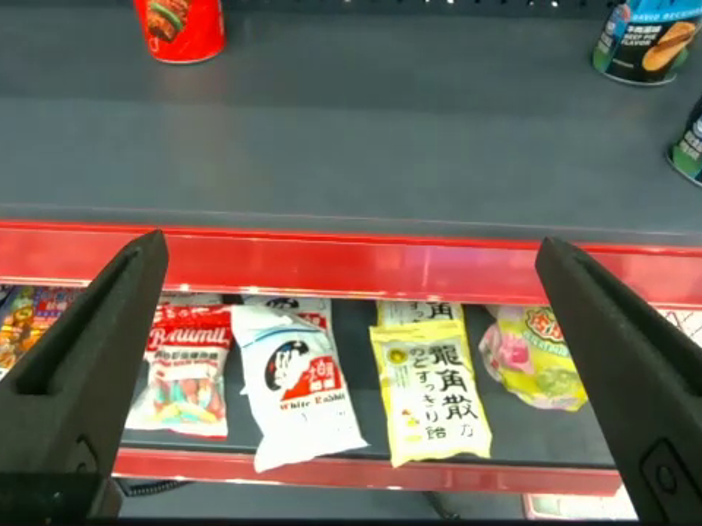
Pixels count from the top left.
Looking at this photo, would you say the surface at (695, 227) is nearer to the camera than the surface at (429, 333)? Write 1 for yes and 0 for no. 1
Let me know the depth of the shelf at (335, 146). 30.8 cm
Give the depth of the surface at (407, 401) relative to the camera. 56.4 cm
Depth estimate for the surface at (502, 405), please. 59.4 cm
